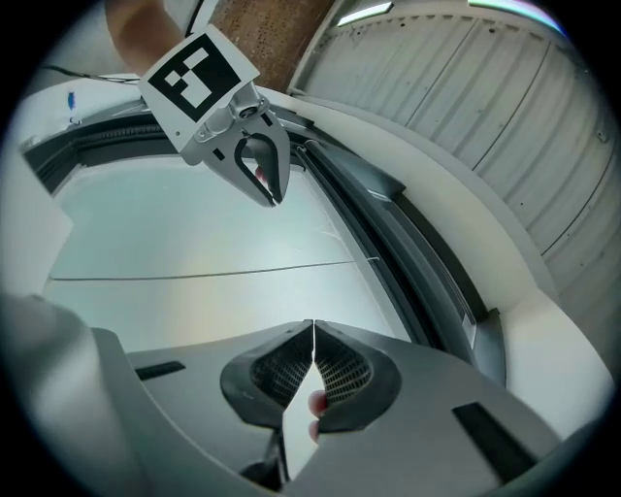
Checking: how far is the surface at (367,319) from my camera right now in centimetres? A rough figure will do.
23
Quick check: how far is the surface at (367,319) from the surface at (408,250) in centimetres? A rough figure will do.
13
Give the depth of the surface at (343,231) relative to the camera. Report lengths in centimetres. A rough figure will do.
32
